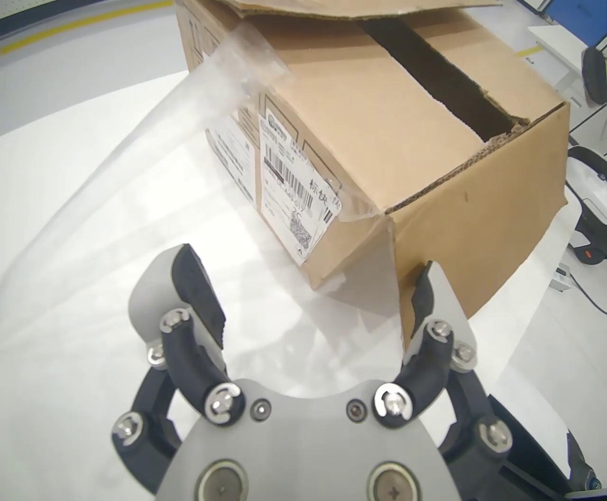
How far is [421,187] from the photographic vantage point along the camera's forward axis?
0.104 m

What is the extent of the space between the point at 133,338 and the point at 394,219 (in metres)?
0.249

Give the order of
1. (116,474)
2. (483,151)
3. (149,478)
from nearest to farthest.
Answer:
(149,478)
(483,151)
(116,474)

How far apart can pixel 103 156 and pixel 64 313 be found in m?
0.183

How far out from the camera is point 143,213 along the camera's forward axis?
24.8cm

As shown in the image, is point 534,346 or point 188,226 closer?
point 188,226

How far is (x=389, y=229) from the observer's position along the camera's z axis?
0.332 ft

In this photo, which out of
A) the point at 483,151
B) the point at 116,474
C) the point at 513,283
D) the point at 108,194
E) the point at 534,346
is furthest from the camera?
the point at 534,346

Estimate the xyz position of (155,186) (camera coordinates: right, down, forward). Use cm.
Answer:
(-18.2, -7.6, 26.2)

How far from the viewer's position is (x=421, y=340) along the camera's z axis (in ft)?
0.256

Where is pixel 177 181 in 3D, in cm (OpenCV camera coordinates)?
(-16.1, -8.5, 27.1)

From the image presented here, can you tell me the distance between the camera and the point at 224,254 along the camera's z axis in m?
0.256

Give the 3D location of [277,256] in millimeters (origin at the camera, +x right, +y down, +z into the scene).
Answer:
(-37, 6, 270)

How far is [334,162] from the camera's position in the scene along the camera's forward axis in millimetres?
120

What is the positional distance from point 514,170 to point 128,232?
0.340m

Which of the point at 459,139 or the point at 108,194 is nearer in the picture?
the point at 459,139

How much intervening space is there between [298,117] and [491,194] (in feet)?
0.392

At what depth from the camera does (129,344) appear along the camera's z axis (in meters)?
0.203

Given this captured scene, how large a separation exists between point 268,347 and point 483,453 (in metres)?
0.199

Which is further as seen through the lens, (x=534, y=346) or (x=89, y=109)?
(x=534, y=346)

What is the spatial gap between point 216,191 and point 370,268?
0.710 ft

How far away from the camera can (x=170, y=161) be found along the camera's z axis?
10.91 inches

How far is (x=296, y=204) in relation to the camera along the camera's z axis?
0.601 ft
